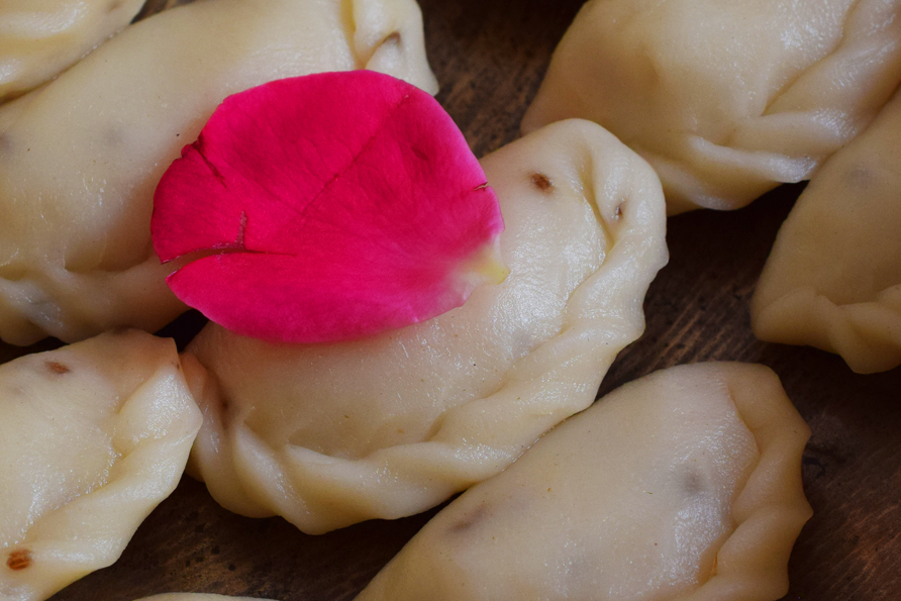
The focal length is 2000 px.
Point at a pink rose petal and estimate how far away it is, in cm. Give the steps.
Pixel: (325, 212)
Endpoints: (152, 219), (497, 201)
Span in pixels = sqrt((497 - 152)^2 + (219 - 201)^2) = 345 px
Actual span: about 4.7 cm
Depth = focal length * actual span / span in pixels = 2000 * 4.7 / 345 = 27.2 cm
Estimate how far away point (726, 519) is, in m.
0.264
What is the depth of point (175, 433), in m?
0.275
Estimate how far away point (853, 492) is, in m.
0.272
